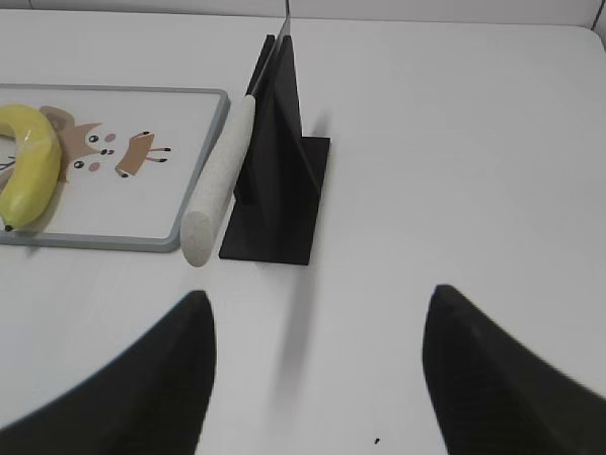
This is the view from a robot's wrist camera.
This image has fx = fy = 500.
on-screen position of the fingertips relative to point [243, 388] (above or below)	above
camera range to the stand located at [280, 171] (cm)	41.3
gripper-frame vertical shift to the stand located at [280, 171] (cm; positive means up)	-5.7
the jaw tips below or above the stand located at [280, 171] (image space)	below
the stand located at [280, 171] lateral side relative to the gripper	left
